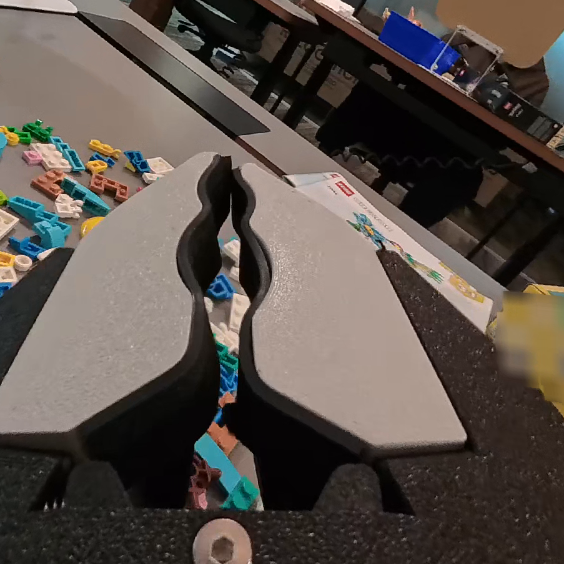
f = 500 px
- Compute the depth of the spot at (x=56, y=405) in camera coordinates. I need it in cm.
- About 6.7 cm
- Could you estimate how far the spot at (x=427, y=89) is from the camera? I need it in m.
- About 1.606 m
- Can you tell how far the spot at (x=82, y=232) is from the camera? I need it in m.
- About 0.252 m
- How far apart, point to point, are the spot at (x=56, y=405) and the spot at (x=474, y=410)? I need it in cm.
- About 5.6 cm
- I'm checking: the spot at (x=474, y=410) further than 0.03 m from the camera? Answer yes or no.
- Yes
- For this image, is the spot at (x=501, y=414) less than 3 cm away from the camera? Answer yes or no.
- No
